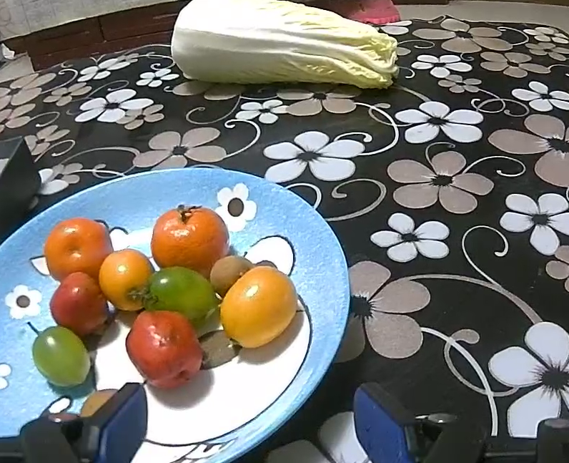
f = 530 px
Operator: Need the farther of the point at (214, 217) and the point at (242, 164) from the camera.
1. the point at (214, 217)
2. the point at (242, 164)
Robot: 2
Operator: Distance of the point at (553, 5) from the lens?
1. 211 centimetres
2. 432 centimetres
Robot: 1
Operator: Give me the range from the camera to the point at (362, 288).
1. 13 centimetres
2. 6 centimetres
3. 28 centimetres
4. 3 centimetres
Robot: 3
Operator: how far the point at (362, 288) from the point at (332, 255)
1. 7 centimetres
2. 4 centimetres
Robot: 2
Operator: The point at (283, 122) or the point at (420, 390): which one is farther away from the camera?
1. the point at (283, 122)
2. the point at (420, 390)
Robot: 1
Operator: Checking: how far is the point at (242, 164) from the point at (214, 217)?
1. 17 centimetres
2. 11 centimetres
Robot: 2
